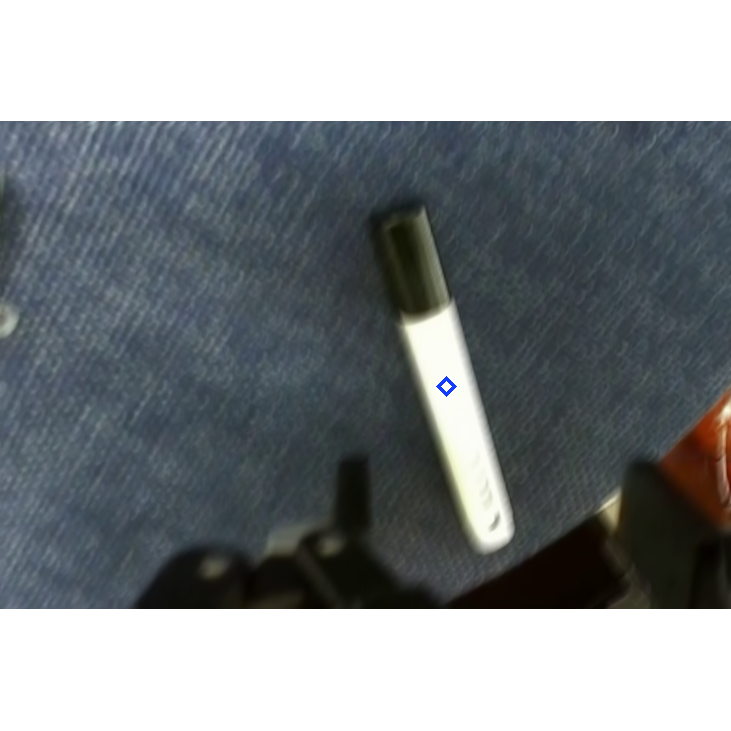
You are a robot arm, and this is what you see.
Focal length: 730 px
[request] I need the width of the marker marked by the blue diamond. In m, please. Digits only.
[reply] 0.019
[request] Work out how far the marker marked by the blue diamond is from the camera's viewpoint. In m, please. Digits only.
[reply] 0.258
